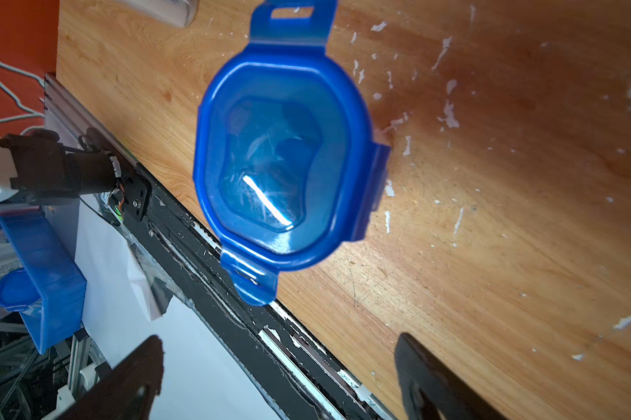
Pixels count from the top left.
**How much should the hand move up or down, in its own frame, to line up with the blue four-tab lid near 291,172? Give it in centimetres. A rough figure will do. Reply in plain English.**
For the arm to point straight at the blue four-tab lid near 291,172, its up/down shift in the gripper frame is 6 centimetres up.

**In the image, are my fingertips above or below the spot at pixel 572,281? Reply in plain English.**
In the image, the fingertips are below the spot at pixel 572,281.

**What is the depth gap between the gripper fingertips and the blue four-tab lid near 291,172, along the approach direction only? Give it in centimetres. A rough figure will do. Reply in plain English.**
The fingertips would draw level with the blue four-tab lid near 291,172 after a forward move of 3 centimetres.

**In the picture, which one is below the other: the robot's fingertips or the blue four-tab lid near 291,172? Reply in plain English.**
In the picture, the robot's fingertips are below the blue four-tab lid near 291,172.

